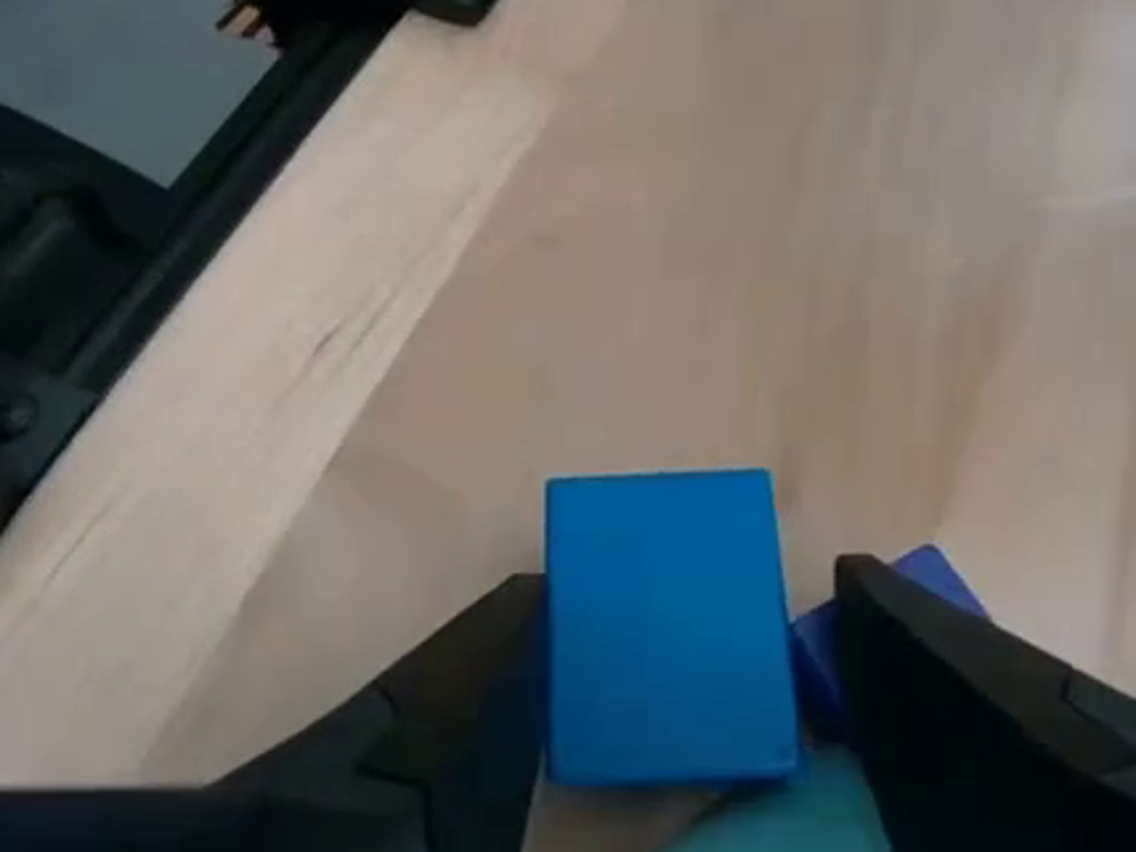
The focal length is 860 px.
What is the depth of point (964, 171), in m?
0.140
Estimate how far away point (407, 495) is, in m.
0.122
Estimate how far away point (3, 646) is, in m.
0.116
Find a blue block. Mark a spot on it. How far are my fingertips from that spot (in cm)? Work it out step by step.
Where the fingertips would meet: pixel (696, 607), depth ≈ 10.9 cm
Blue block: pixel (667, 598), depth ≈ 9.4 cm
Forward = object depth − fingertip depth = 9.4 − 10.9 = -1.5 cm
Right of the fingertips ≈ -0.5 cm
Down from the fingertips ≈ -0.3 cm
Distance = √(forward² + right² + down²) = √((-1.5)² + (-0.5)² + (-0.3)²) = 1.6 cm
